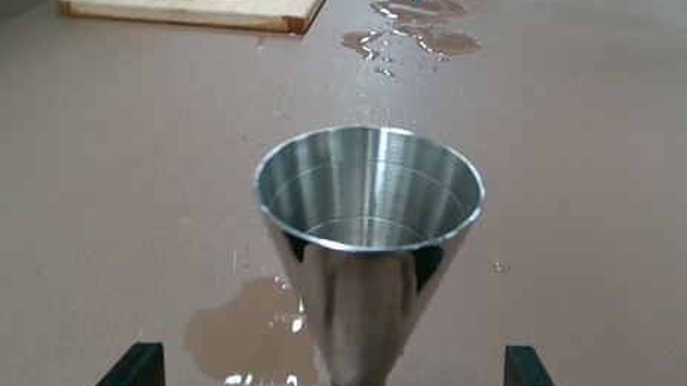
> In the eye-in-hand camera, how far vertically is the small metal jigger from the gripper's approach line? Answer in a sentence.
The tool-frame vertical offset from the gripper line to the small metal jigger comes out to 1.8 inches up.
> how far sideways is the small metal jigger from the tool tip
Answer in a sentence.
Measured left/right from the fingertips, the small metal jigger sits 0.4 inches to the right.
